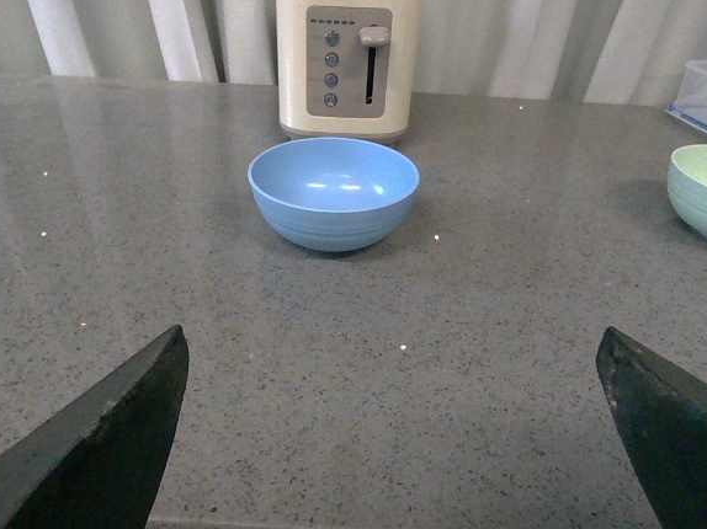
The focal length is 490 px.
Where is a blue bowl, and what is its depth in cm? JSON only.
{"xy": [333, 193], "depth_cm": 45.6}
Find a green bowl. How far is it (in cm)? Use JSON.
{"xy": [706, 191], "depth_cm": 39.7}
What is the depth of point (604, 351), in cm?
9.9
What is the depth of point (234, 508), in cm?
22.0
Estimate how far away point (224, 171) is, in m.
0.512
